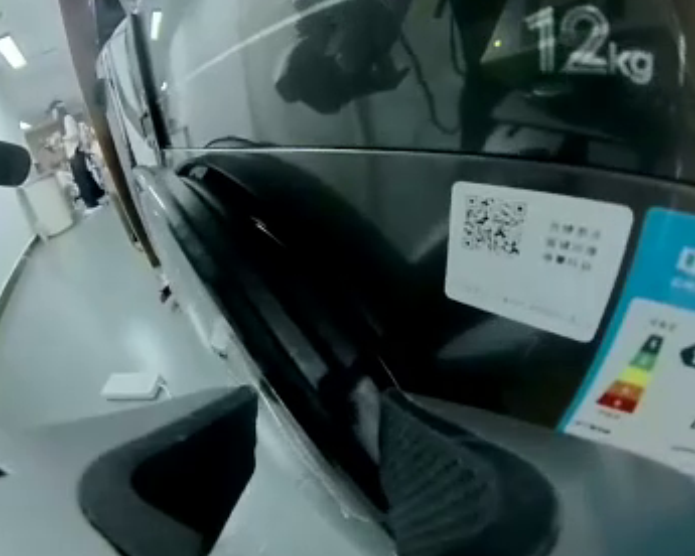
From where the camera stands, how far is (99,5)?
79.3cm

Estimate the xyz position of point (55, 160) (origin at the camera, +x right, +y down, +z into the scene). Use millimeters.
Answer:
(-3882, -1467, 2841)

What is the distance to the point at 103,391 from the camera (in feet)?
2.97

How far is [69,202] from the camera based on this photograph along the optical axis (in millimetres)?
2945

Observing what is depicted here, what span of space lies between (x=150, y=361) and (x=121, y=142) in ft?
2.61

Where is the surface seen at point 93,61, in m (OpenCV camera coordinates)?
(-1.264, -1.051, 0.995)

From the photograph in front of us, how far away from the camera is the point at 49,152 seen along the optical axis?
2.78 m

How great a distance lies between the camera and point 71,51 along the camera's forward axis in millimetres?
900

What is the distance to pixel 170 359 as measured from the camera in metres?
1.01

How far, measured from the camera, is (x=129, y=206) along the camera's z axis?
4.695 ft

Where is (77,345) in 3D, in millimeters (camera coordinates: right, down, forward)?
(-1277, 360, 1151)

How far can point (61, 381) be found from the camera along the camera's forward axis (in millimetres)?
979

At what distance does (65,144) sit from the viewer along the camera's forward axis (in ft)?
9.73
